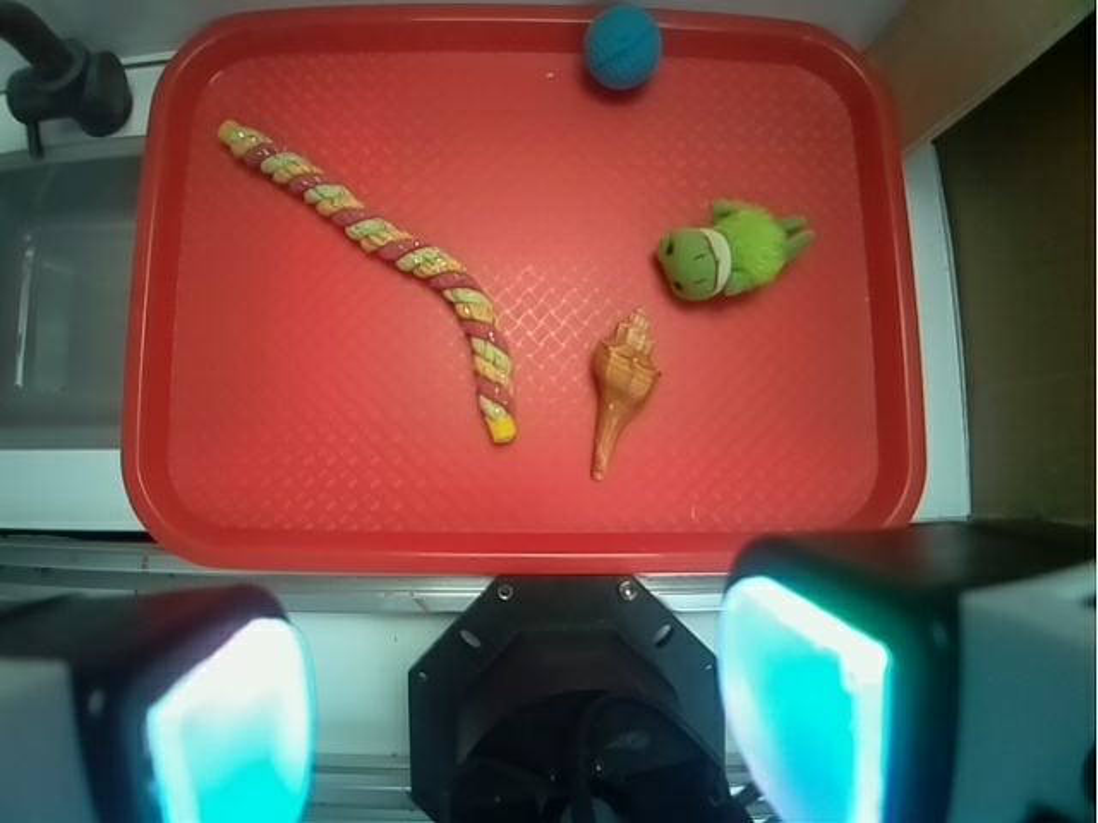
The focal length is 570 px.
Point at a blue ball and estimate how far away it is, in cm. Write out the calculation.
Pixel: (621, 45)
Edges: (584, 48), (663, 48)
Size in pixels = 663 - 584 = 79 px
Physical size ≈ 4.0 cm
Depth = focal length * physical size / size in pixels = 570 * 4.0 / 79 = 28.9 cm
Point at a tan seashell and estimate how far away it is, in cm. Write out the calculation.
Pixel: (621, 388)
Edges: (597, 396), (651, 396)
Size in pixels = 651 - 597 = 54 px
Physical size ≈ 2.6 cm
Depth = focal length * physical size / size in pixels = 570 * 2.6 / 54 = 27.4 cm
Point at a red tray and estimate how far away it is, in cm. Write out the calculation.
Pixel: (345, 482)
Edges: (132, 290), (913, 290)
Size in pixels = 913 - 132 = 781 px
Physical size ≈ 40.9 cm
Depth = focal length * physical size / size in pixels = 570 * 40.9 / 781 = 29.9 cm
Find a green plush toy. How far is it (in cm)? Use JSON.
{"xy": [729, 252], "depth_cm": 25.9}
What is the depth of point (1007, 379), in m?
0.277
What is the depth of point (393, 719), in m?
0.282
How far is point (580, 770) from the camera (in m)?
0.191
